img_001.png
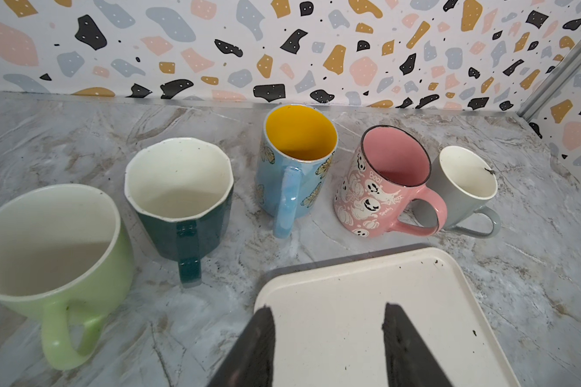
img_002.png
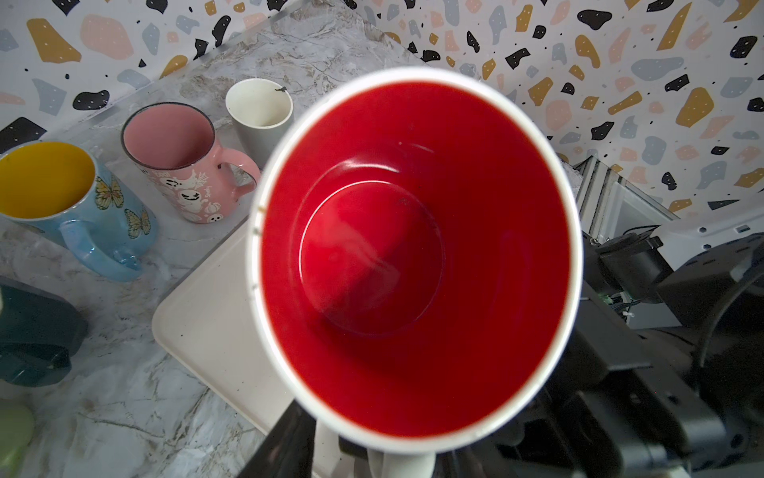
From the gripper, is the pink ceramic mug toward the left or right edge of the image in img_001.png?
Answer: Right
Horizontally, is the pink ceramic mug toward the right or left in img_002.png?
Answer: Left
